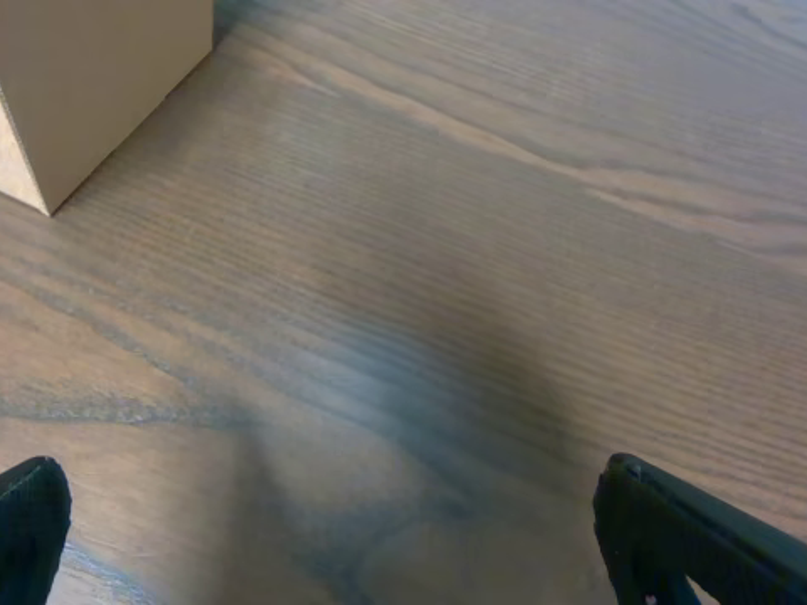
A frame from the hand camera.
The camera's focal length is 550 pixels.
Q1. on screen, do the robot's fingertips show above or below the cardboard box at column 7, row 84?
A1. Below.

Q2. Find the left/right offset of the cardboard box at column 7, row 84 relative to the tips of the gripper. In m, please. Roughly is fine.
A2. Left by 0.10 m.

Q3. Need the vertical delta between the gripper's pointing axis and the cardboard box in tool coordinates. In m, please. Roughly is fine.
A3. Up by 0.06 m.

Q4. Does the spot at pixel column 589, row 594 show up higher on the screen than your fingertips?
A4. No.

